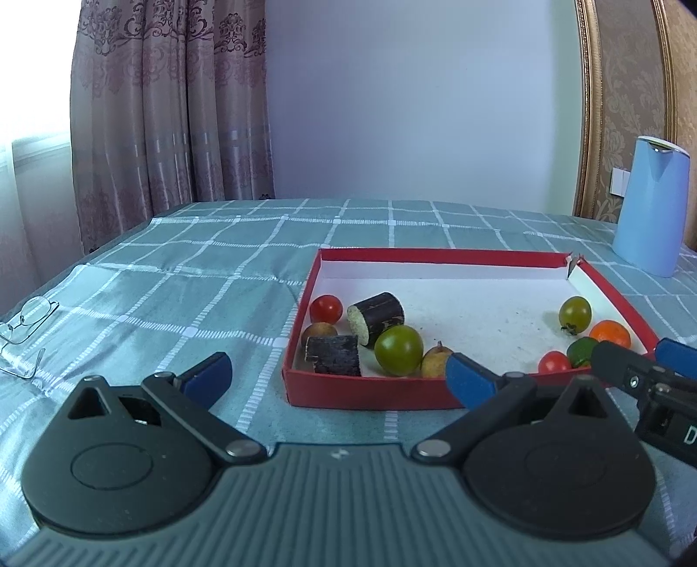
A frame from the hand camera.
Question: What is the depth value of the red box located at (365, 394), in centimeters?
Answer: 17.7 centimeters

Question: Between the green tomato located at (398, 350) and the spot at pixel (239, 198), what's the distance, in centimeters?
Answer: 114.2 centimeters

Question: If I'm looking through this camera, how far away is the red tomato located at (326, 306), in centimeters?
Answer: 26.1 centimeters

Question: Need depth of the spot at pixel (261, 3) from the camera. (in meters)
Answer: 0.955 meters

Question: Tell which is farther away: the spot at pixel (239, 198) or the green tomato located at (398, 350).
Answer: the spot at pixel (239, 198)

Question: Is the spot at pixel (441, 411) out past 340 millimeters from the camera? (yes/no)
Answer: no

